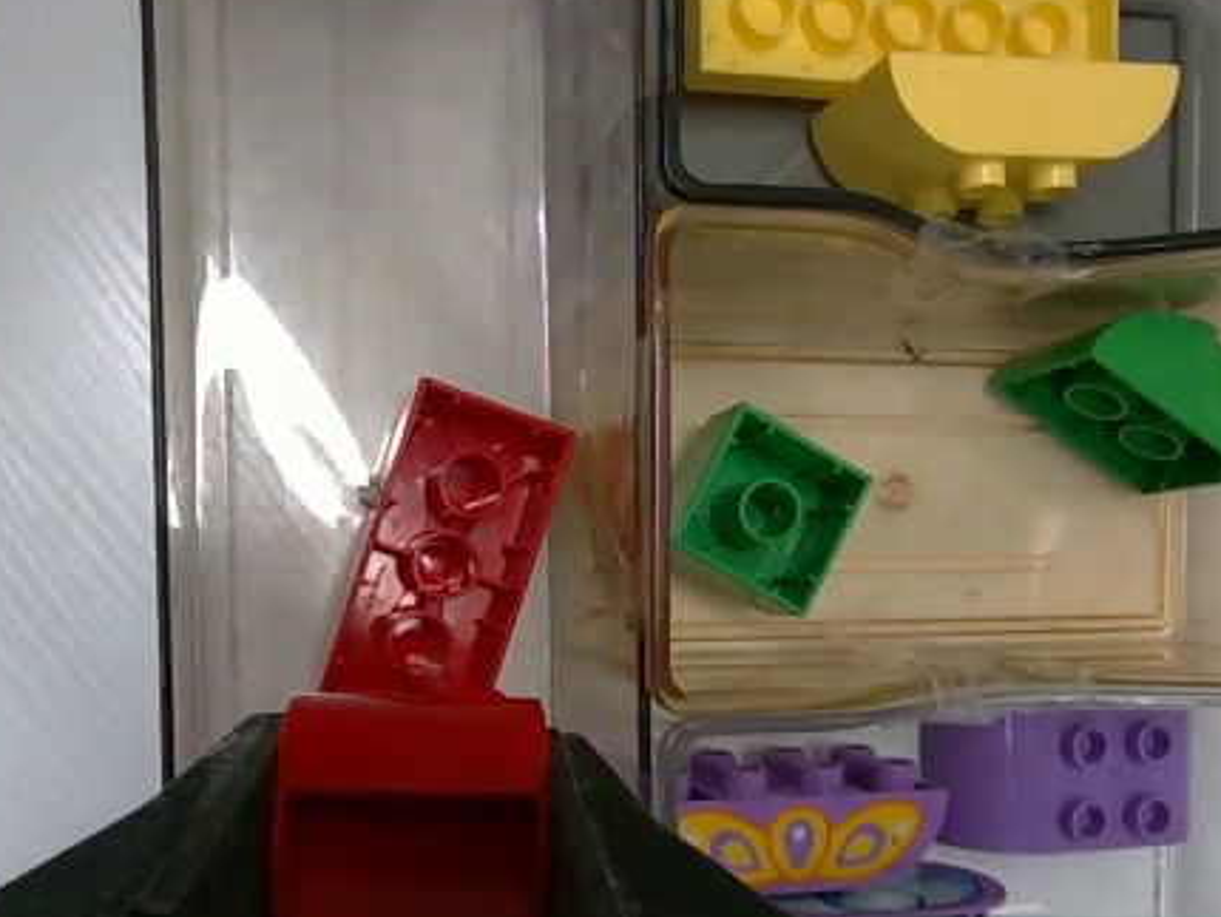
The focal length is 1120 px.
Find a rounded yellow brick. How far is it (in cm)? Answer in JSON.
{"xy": [995, 129], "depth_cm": 21.4}
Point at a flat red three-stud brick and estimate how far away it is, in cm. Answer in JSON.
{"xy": [458, 540], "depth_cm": 20.9}
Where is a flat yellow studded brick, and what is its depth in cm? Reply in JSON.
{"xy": [901, 7], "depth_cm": 23.0}
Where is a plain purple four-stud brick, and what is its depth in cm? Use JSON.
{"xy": [1091, 776], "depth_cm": 23.6}
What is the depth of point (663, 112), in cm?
17.4
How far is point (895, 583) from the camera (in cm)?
25.0
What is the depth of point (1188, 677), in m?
0.22
